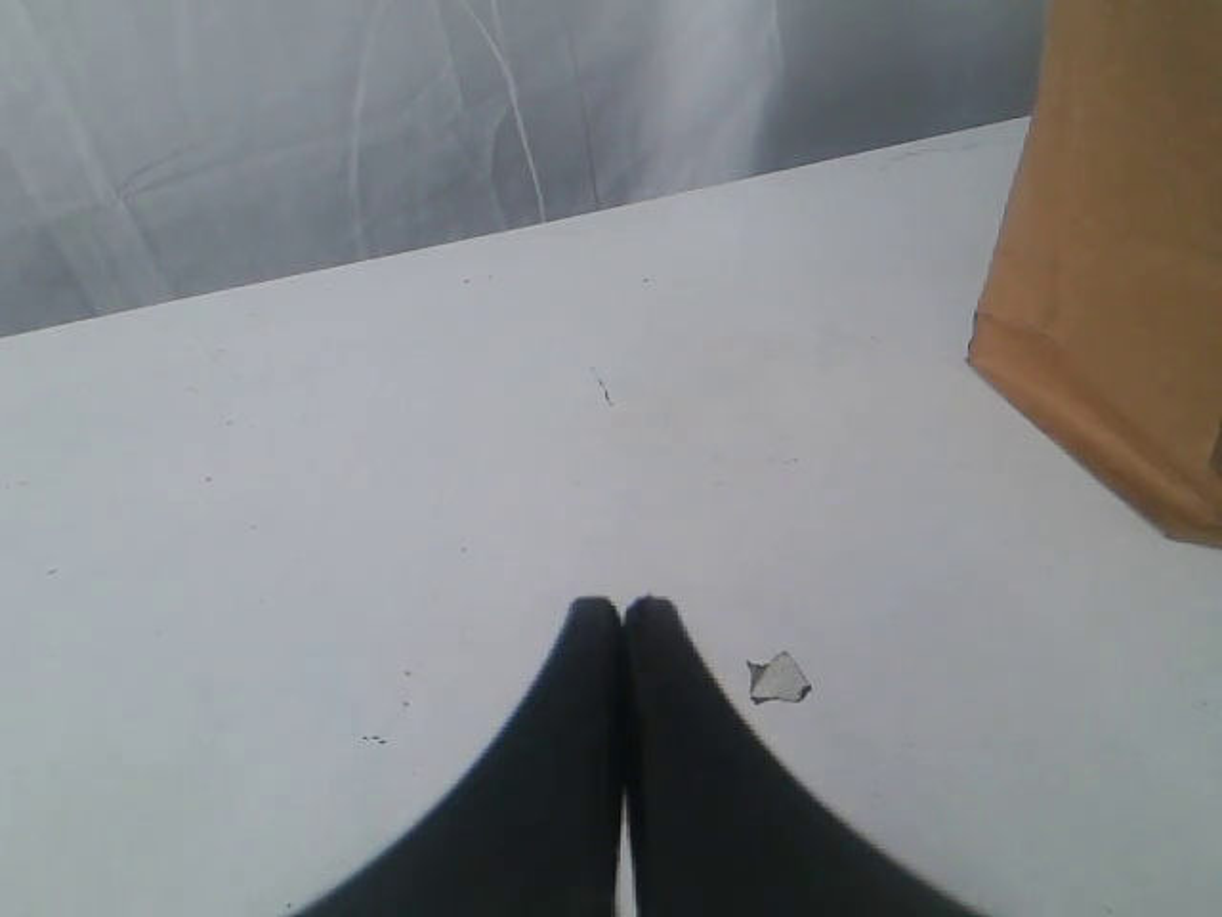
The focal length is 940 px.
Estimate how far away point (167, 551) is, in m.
0.439
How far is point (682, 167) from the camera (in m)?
0.804
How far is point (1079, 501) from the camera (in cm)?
37.9
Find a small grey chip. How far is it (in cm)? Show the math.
Position in the image: (781, 679)
Opposite edges: (751, 679), (807, 676)
Span in the image = √((807 - 751)² + (679 - 676)²) = 56 px
Actual span ≈ 1.9 cm
Depth = focal length × actual span / span in the image = 940 × 1.9 / 56 = 31.9 cm
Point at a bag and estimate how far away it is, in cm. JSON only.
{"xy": [1127, 285], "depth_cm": 33.7}
